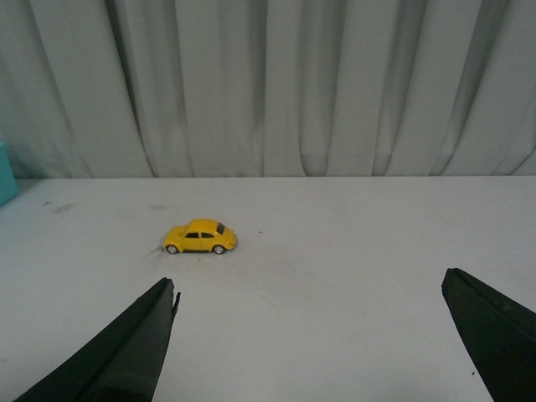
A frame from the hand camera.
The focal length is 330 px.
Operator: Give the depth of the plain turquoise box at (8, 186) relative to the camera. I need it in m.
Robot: I'd estimate 0.634 meters.
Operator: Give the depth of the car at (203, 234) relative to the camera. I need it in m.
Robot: I'd estimate 0.485 meters.
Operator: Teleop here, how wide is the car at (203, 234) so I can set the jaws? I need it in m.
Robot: Looks like 0.049 meters.
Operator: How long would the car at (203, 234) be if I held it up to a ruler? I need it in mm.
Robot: Roughly 105 millimeters.
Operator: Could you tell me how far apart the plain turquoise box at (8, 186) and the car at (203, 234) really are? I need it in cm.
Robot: It's about 43.9 centimeters.
